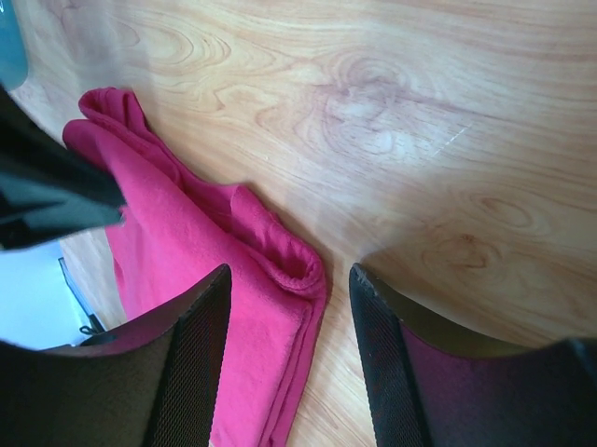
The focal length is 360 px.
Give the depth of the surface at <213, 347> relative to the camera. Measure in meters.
0.113 meters
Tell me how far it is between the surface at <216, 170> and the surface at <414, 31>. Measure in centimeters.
13.0 centimeters
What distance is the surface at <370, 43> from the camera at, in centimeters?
11.1 centimeters
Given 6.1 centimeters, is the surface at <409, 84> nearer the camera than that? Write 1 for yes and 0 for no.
0
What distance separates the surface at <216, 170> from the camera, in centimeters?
20.3 centimeters
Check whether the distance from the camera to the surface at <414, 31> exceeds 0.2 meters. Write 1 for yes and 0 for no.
0
